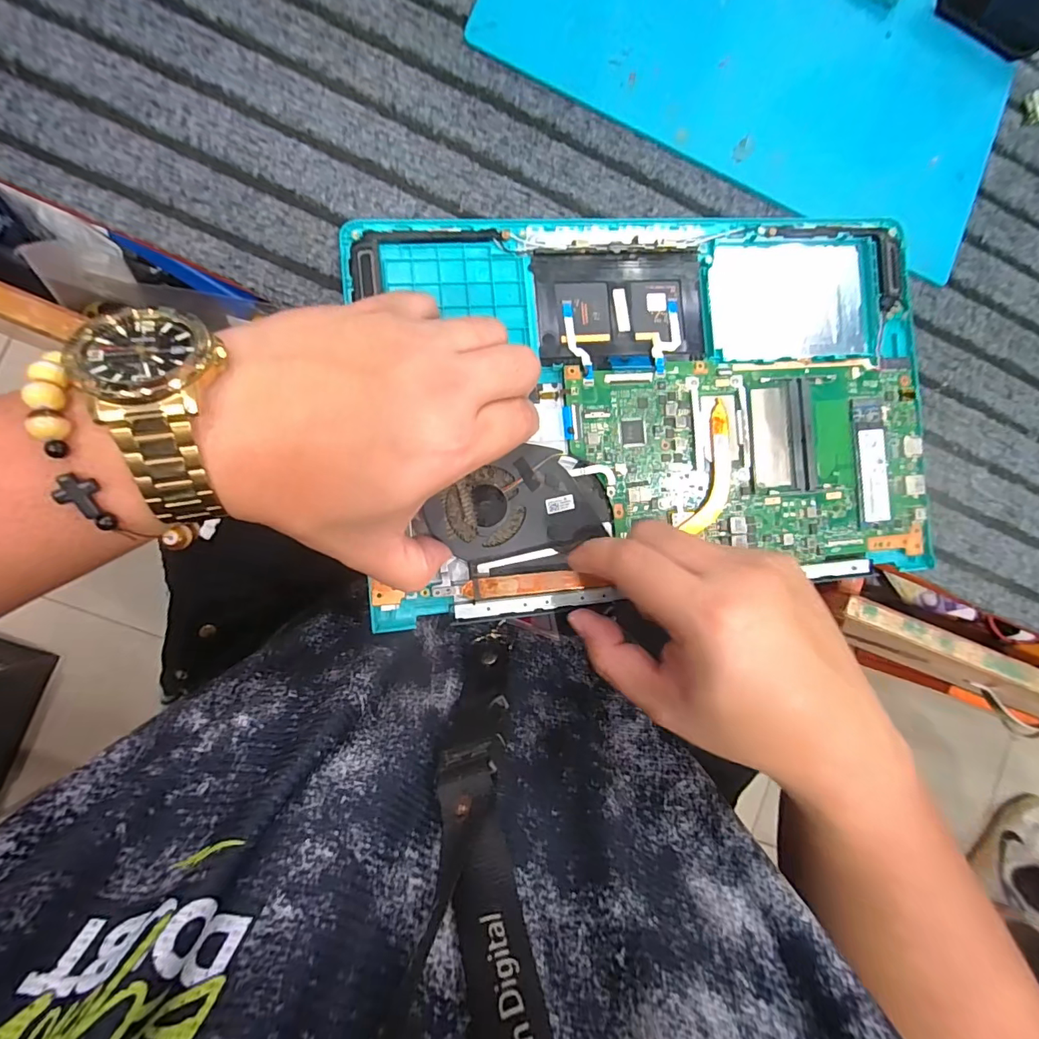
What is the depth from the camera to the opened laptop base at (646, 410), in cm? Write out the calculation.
Edges: (344, 299), (910, 299)
True span across the view ~ 34.0 cm
Span in the image = 910 - 344 = 566 px
Focal length ~ 480 px
Depth = focal length * true span / span in the image = 480 * 34.0 / 566 = 28.8 cm
